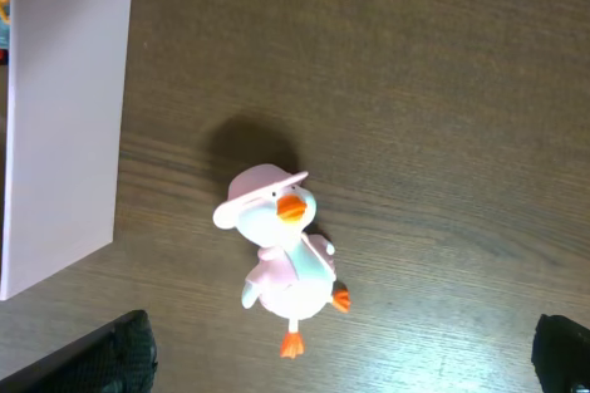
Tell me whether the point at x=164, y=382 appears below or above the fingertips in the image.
The point at x=164, y=382 appears below the fingertips in the image.
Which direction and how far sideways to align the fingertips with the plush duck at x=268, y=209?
Estimate: 2.0 in left.
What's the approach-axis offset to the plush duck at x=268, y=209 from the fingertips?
Close to 5.8 in.
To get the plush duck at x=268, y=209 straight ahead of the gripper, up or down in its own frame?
Move the gripper down.
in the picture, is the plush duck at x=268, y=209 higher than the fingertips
Yes.
